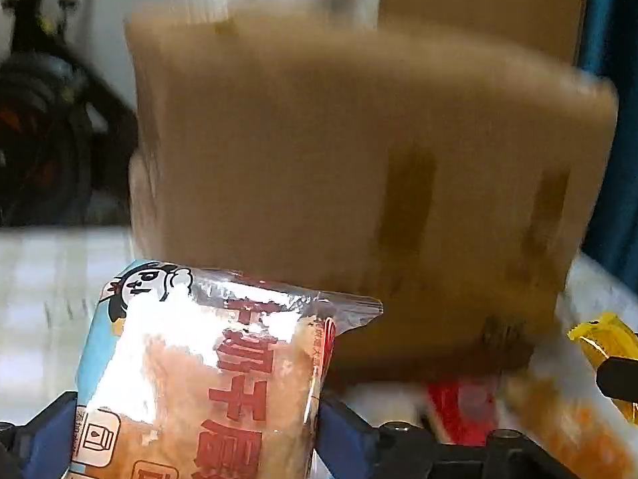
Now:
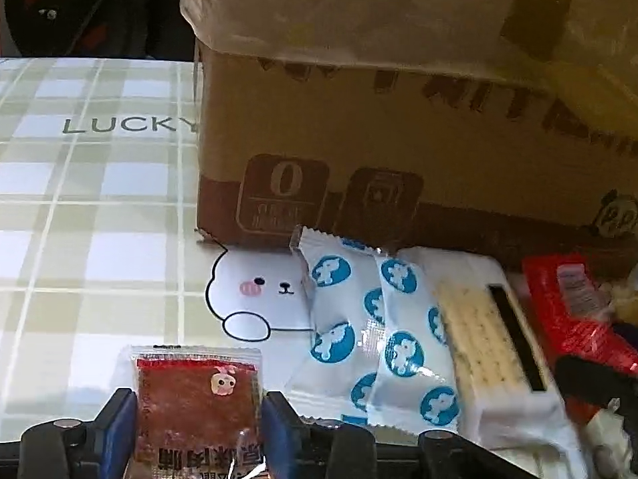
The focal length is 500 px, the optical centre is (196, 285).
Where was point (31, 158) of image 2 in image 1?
[24, 347]
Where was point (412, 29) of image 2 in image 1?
[305, 251]
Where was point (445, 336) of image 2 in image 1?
hidden
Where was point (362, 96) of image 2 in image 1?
hidden
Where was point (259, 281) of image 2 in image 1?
hidden
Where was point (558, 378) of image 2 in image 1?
hidden
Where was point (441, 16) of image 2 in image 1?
[326, 236]
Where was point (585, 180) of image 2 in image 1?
[466, 311]
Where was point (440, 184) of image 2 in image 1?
[343, 346]
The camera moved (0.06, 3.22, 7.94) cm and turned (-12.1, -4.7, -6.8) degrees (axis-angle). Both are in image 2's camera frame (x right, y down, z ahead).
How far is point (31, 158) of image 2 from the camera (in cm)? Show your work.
Same point in image 1: (24, 347)
Lens distortion: too large to triangulate
Depth by eye ≈ 27.6 cm
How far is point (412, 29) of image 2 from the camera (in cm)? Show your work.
Same point in image 1: (305, 251)
Lens distortion: too large to triangulate
Depth by eye ≈ 14.9 cm
